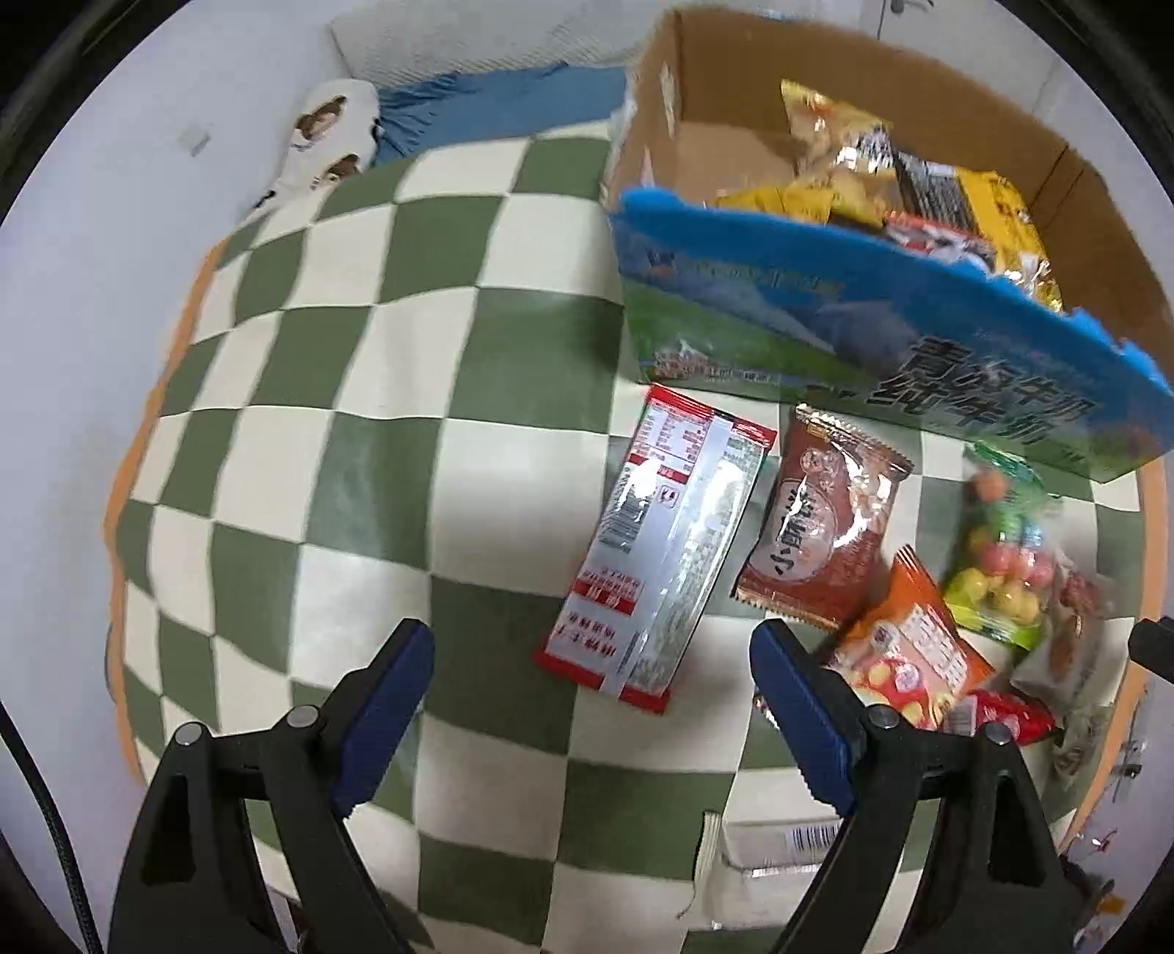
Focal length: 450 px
Query: What would the coordinates of the red-and-silver packet be in the camera's reference frame (x right, y up, z forward), in cm?
Result: (2.8, -2.1, 16.6)
